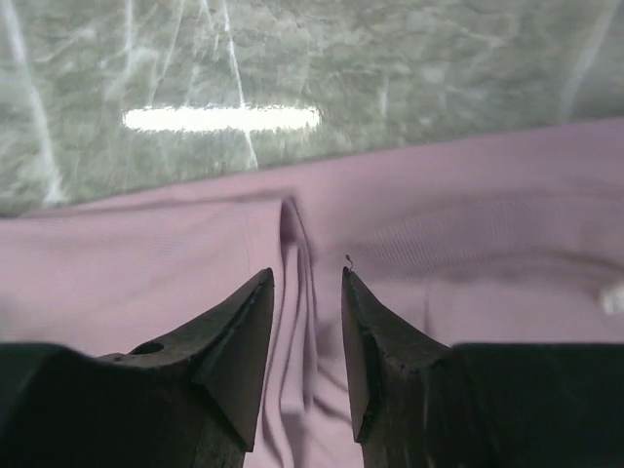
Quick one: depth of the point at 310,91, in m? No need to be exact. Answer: Its depth is about 0.17 m.
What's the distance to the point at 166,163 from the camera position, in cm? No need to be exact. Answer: The depth is 19 cm.
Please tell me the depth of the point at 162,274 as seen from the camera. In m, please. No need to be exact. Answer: It's roughly 0.21 m from the lens.
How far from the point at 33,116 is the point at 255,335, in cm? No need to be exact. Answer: Close to 18 cm.
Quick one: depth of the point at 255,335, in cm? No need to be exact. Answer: 11 cm from the camera.
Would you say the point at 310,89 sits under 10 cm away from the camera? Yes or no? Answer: No.
